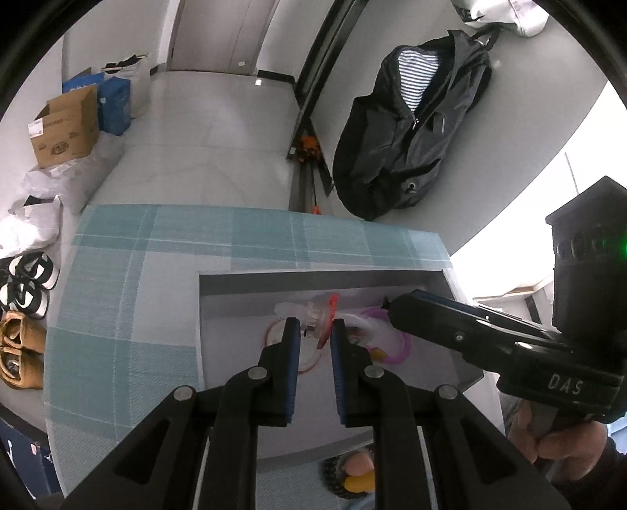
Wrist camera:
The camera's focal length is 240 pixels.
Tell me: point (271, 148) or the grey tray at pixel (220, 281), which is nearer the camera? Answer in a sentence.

Measured from the camera, the closer of point (271, 148) and the grey tray at pixel (220, 281) is the grey tray at pixel (220, 281).

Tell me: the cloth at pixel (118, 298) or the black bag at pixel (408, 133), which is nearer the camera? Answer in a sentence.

Measured from the camera, the closer of the cloth at pixel (118, 298) and the black bag at pixel (408, 133) is the cloth.

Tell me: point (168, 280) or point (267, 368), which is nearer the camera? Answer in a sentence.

Measured from the camera, the closer of point (168, 280) and point (267, 368) is point (267, 368).

